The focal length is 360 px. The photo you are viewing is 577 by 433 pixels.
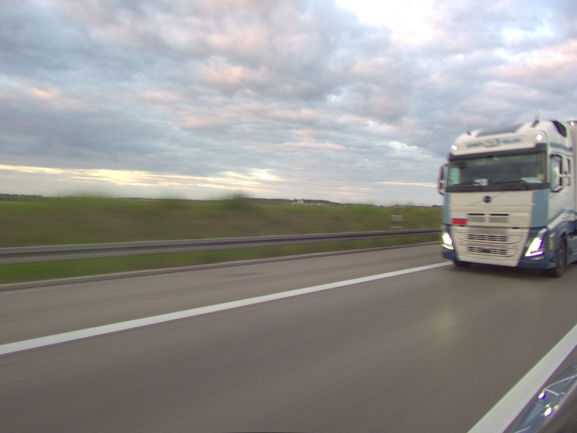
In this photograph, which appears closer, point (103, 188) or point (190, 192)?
point (103, 188)

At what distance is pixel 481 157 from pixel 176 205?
9572mm

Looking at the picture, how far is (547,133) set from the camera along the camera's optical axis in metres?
8.75

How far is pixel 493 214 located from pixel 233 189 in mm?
8975

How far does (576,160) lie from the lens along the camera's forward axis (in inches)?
407

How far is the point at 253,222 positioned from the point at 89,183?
588 centimetres

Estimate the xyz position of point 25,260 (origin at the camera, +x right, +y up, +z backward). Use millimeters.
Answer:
(-4973, -800, -6499)

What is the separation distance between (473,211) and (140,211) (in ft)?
31.8

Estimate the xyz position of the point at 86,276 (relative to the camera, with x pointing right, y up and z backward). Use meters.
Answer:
(-4.20, -1.19, -7.20)

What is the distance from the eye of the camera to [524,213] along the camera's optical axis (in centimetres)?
876

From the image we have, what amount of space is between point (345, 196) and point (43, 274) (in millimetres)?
15886

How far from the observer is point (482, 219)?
9.46m

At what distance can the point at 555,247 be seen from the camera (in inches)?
340

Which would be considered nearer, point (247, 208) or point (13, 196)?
point (13, 196)

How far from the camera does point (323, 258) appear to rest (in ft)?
37.8

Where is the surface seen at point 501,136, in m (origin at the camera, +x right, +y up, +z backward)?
(5.36, 1.95, -9.35)

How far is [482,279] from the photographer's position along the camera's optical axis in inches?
330

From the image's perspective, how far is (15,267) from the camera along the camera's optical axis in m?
7.00

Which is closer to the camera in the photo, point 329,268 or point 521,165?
point 329,268

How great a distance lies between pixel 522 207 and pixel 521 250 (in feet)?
3.22

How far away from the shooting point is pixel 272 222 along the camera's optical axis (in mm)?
14550

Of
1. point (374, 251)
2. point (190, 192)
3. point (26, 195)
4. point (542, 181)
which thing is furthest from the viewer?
point (374, 251)

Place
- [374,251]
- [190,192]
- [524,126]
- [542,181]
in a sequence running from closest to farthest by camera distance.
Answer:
[542,181]
[524,126]
[190,192]
[374,251]
